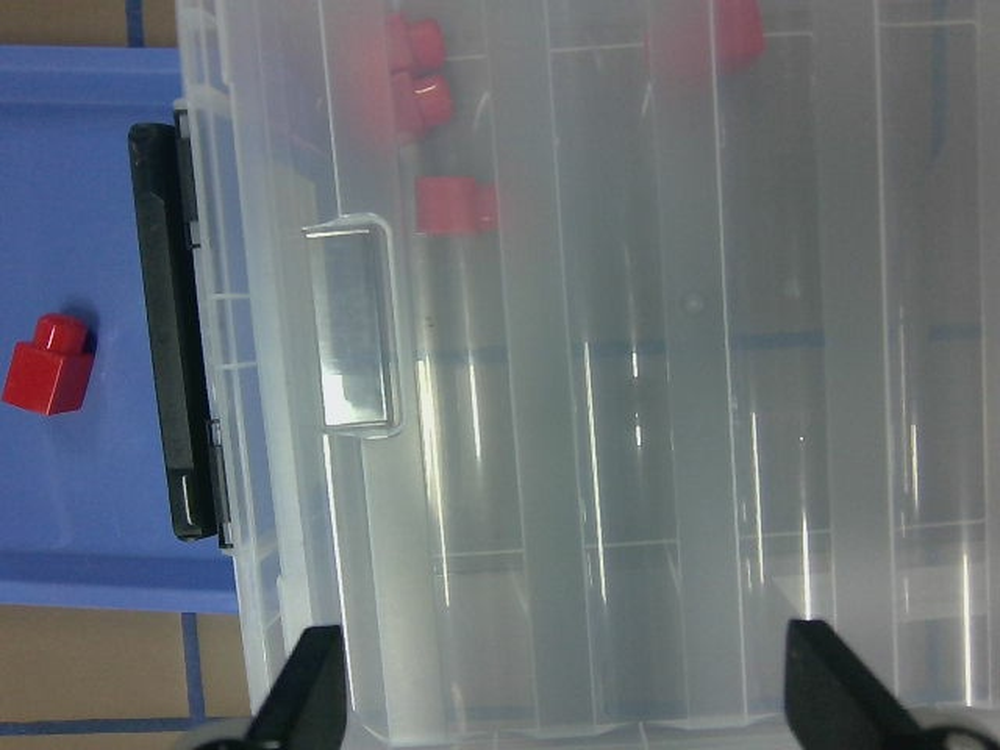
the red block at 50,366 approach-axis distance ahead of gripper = 10.9 inches
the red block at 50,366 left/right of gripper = Left
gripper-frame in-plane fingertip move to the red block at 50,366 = 11.3 inches to the left, 1.3 inches up
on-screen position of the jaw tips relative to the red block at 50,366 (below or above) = Below
